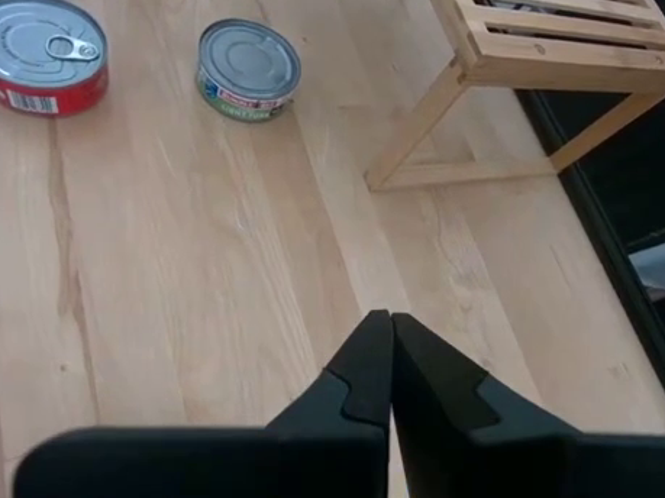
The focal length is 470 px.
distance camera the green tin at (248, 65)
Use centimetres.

around 38.6cm

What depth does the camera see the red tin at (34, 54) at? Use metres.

around 0.316m

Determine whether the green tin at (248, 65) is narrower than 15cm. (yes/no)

yes

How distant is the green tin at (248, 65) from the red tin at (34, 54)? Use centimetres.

around 15.0cm

